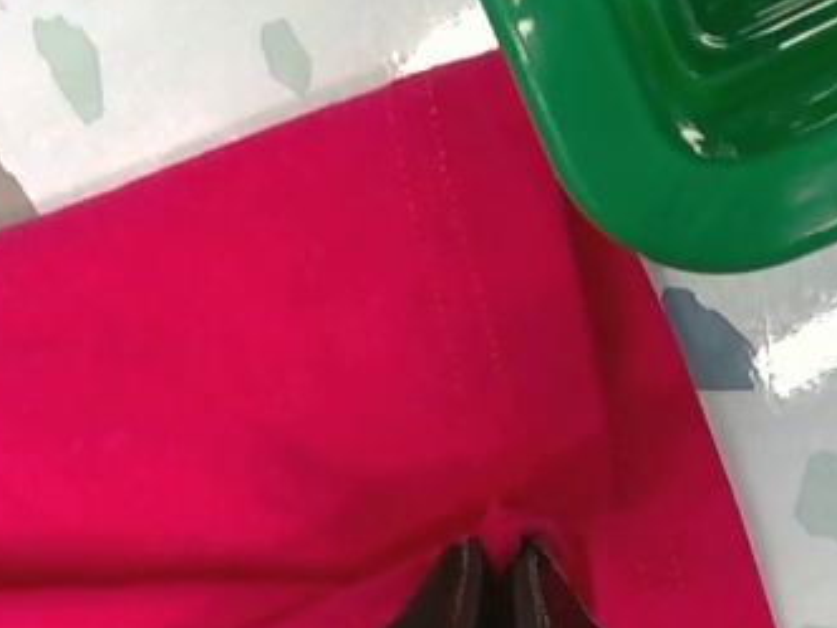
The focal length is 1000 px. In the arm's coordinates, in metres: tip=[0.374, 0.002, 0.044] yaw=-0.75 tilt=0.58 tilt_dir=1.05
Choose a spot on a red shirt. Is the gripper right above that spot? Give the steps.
Red shirt: at (137, 387)
Going straight down, the gripper lands at: (522, 502)
Offset right in the image ≈ -0.069 m
Offset up in the image ≈ 0.019 m
Image right, in the arm's axes = (cos(yaw), sin(yaw)) = (cos(-0.75), sin(-0.75)) = (0.732, -0.682)
Image up, in the arm's axes = (-sin(yaw), cos(yaw)) = (0.682, 0.732)
Move = offset right * image right + offset up * image up = -0.069 * (0.732, -0.682) + 0.019 * (0.682, 0.732) = (-0.038, 0.061) m
Goal = tip + move = (0.374, 0.002) + (-0.038, 0.061) = (0.336, 0.063) m
Length of the move = sqrt((-0.038)^2 + 0.061^2) = 0.072 m
Lined up (within 0.02 m)? 0.072 >= 0.02, so no
